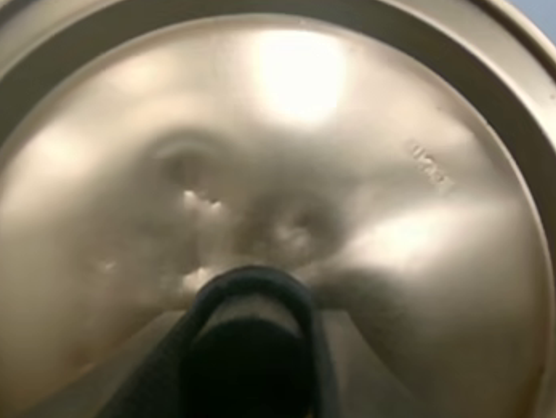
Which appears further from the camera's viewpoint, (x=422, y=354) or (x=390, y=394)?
(x=422, y=354)

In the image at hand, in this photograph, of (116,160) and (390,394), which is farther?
(116,160)

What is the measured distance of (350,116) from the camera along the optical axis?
0.15 m

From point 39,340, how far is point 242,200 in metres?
0.06

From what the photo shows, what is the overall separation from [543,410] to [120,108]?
130 millimetres

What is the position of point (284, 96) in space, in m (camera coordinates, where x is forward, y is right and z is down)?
(0.154, 0.002, -0.028)

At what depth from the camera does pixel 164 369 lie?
0.349 ft

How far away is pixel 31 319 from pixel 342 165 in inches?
3.42

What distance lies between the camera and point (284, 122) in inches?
6.03

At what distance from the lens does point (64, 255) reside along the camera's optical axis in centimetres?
16.0

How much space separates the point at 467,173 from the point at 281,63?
0.178 feet

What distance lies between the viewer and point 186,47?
15.6cm

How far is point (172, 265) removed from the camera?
6.18 inches

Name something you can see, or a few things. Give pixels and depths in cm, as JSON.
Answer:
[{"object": "lid", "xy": [473, 215], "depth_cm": 15.3}]

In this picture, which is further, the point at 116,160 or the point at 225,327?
the point at 116,160

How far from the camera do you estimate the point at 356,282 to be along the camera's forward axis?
0.15 m

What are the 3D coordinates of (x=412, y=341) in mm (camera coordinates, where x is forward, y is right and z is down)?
(153, 33, 33)

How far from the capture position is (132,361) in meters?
0.10
